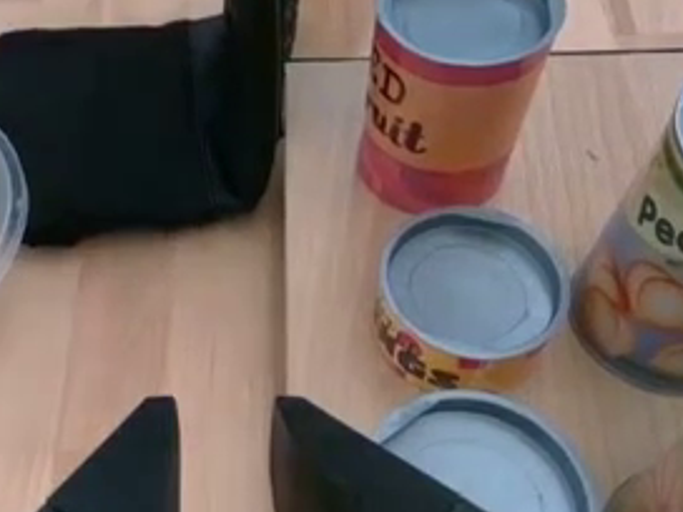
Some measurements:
(1) From the viewpoint of this shot, is the spot at x=8, y=380 under 750 mm away? Yes or no?
Solution: yes
(2) Between the spot at x=1, y=417 and the spot at x=259, y=490, what's the distance? Tell me briefly.
Solution: About 121 mm.
(3) For this image, determine the depth of the spot at x=290, y=380. Tell me briefly.
Solution: Roughly 313 mm.
(4) Hey, which is nearer the camera, the spot at x=1, y=417 or the spot at x=6, y=69? Answer in a sentence.
Solution: It's the spot at x=1, y=417.
(5) What is the distance between the camera and the spot at x=413, y=202? Tell me briefly.
Solution: Estimated at 359 mm.
(6) How far is the spot at x=259, y=490 from where the picture was taken? Tell me briefly.
Solution: Around 332 mm.
(7) What is the depth value of the spot at x=428, y=114? Tell me briefly.
Solution: 315 mm or so.
